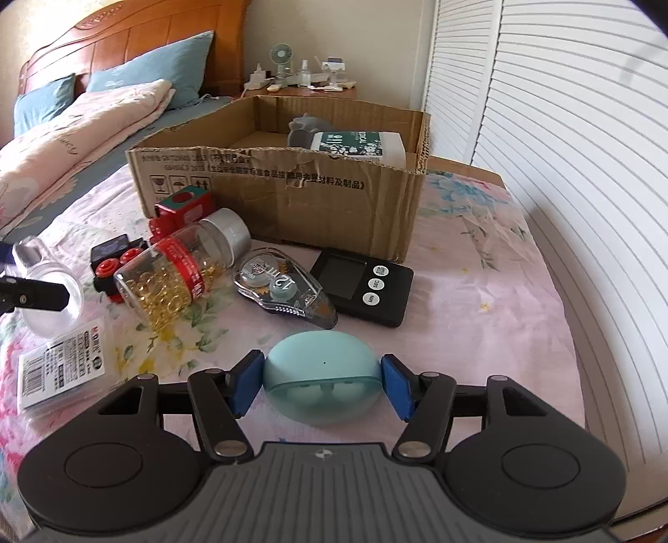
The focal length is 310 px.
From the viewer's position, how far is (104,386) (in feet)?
0.478

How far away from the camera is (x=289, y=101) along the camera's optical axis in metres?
0.384

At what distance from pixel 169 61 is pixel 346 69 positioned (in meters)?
0.802

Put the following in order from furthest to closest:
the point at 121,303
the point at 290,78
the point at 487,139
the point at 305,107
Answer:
1. the point at 290,78
2. the point at 487,139
3. the point at 305,107
4. the point at 121,303

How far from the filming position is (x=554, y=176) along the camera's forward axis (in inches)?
14.31

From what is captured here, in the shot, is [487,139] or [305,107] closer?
[305,107]

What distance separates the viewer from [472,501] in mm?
40

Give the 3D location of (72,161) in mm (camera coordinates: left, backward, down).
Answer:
(667, -575, -331)

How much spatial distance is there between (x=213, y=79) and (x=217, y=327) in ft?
4.444

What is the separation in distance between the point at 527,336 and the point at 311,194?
17.8 centimetres

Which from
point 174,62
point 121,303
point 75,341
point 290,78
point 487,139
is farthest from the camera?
point 290,78

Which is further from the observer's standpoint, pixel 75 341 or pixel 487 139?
pixel 487 139

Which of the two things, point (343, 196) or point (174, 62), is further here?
point (174, 62)

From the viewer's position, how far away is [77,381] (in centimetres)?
13.6

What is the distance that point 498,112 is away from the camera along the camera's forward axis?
521 millimetres

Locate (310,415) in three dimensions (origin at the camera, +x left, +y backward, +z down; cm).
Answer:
(0.5, -11.9, 5.2)

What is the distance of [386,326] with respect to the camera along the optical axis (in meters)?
0.190

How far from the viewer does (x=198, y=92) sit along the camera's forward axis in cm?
110.8

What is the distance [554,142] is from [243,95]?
1095 mm

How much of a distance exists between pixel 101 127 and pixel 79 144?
0.112 meters

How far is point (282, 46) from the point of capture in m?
1.016

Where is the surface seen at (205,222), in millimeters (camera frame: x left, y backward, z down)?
(81, -200, -44)
